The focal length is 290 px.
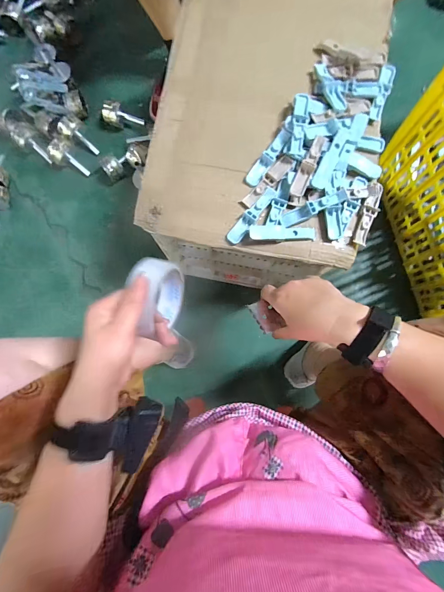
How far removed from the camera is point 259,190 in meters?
0.436

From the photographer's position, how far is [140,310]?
28.1 cm

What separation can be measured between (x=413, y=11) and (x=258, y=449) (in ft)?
4.208

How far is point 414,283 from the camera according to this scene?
737 millimetres

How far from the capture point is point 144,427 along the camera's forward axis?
29.5cm

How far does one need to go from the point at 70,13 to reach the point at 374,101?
0.919 meters

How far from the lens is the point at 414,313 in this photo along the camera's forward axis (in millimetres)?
748

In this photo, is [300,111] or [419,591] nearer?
[419,591]

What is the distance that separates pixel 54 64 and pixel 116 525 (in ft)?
3.455

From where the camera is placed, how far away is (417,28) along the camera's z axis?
844 millimetres

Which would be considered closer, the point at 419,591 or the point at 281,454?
the point at 419,591

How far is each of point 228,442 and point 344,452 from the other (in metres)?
0.145

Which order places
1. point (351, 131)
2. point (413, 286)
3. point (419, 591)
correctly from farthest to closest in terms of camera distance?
point (413, 286) → point (351, 131) → point (419, 591)

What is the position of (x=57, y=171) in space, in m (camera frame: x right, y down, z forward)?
(-0.452, -0.341, 0.790)

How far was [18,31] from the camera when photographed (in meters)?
0.847

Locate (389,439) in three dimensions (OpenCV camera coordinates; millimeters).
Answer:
(187, 161, 321)

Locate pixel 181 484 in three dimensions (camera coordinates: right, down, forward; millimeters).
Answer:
(-44, 206, 315)

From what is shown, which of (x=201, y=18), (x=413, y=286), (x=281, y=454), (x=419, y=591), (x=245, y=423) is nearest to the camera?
(x=419, y=591)

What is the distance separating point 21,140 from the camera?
0.742 m

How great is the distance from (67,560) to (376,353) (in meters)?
0.326

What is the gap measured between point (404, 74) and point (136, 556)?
124.9 centimetres

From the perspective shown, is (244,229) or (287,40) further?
(287,40)

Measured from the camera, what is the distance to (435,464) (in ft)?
0.984
